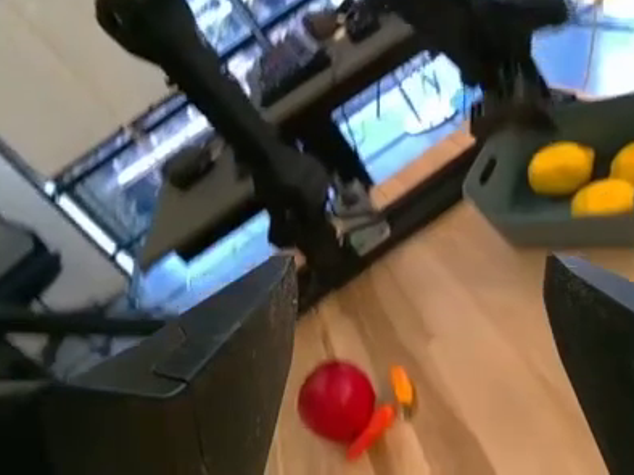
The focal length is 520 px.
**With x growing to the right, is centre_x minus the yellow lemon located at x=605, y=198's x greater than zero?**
no

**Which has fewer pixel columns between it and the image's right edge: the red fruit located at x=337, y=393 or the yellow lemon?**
the yellow lemon

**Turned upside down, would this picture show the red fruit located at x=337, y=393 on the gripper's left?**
no

